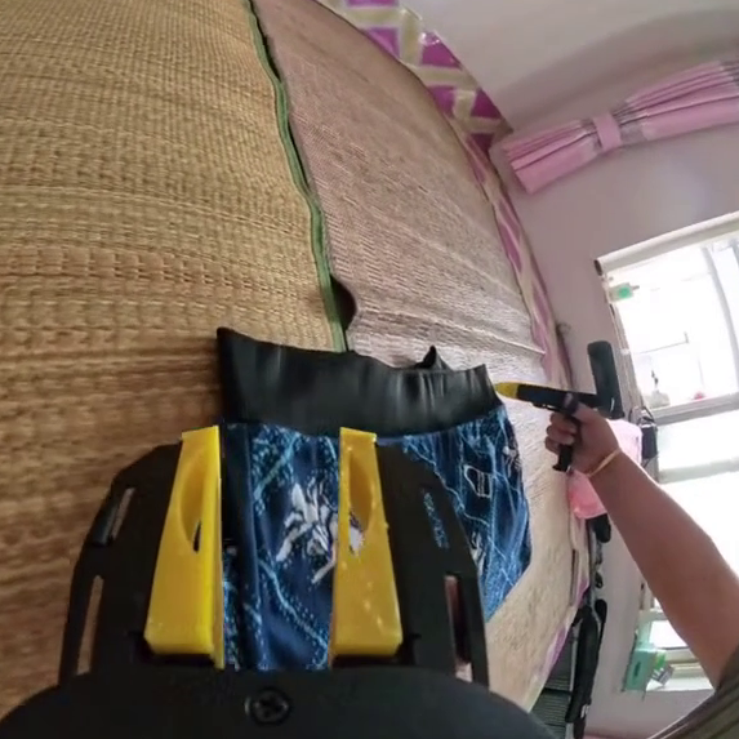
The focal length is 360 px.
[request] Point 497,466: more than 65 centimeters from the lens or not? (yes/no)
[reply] No.
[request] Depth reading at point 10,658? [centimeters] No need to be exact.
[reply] It's 6 centimeters away.
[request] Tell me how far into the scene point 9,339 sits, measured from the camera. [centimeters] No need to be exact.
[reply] I'd estimate 10 centimeters.
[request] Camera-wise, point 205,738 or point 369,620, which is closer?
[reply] point 205,738
